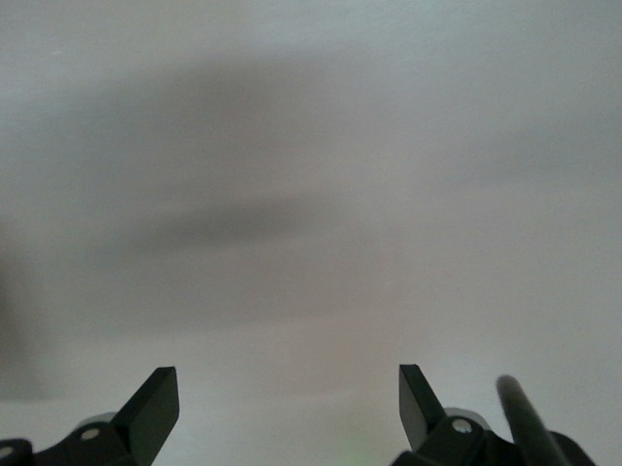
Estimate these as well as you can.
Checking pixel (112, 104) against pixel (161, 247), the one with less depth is pixel (112, 104).
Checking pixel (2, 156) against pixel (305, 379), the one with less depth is pixel (2, 156).
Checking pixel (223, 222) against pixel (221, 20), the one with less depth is pixel (221, 20).
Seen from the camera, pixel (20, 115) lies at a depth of 320 millimetres.
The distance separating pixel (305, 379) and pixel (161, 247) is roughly 228 millimetres.
